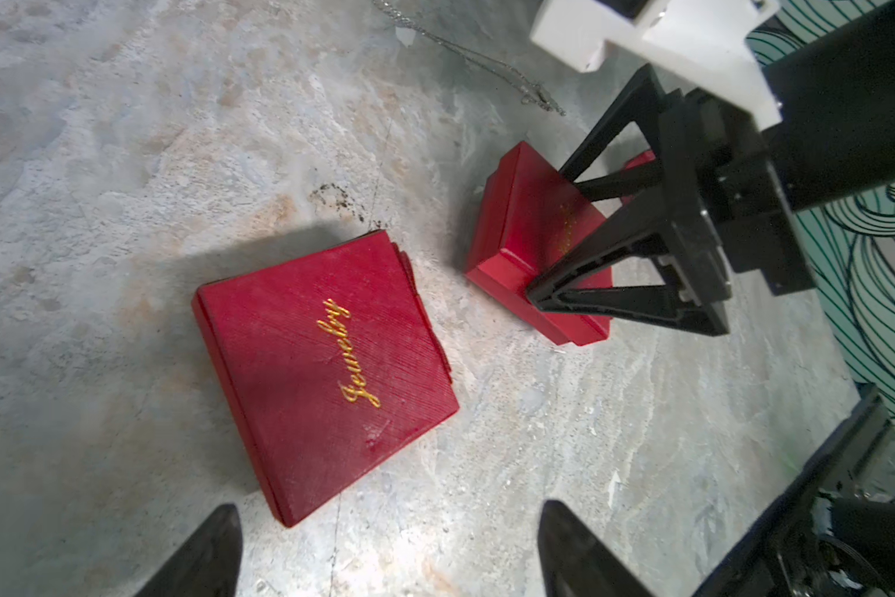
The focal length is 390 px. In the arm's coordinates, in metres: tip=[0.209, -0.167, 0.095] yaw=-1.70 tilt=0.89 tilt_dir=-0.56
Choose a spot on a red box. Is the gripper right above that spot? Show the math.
Red box: at (324, 349)
Spot straight below the gripper: (321, 487)
Error right in the picture ~ -0.001 m
Error up in the picture ~ 0.046 m
Picture right, in the arm's axes = (cos(yaw), sin(yaw)) = (cos(-1.70), sin(-1.70)) = (-0.129, -0.992)
Picture up, in the arm's axes = (-sin(yaw), cos(yaw)) = (0.992, -0.129)
Move = error right * picture right + error up * picture up = -0.001 * (-0.129, -0.992) + 0.046 * (0.992, -0.129) = (0.046, -0.005) m
New position = tip + move = (0.209, -0.167) + (0.046, -0.005) = (0.255, -0.172) m
Distance to move = sqrt(0.046**2 + (-0.005)**2) = 0.046 m
Lined up (within 0.02 m)? 0.046 >= 0.02, so no
